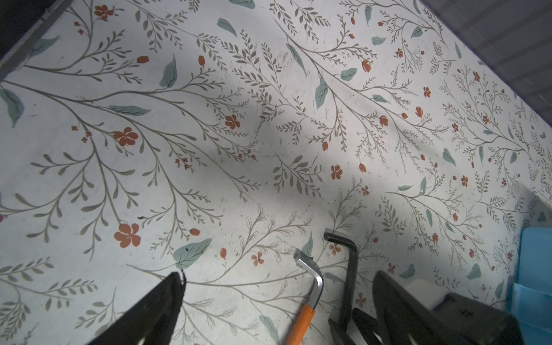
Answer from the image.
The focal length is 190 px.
<question>Swiping the black L-shaped hex key at (338, 237) toward the gripper: right or left, from the camera's view?
a. left
b. right</question>
<answer>a</answer>
<question>Cutting away the image from the top down, is the black L-shaped hex key at (338, 237) gone before the orange-sleeved hex key at (300, 328)?
a. no
b. yes</question>
<answer>b</answer>
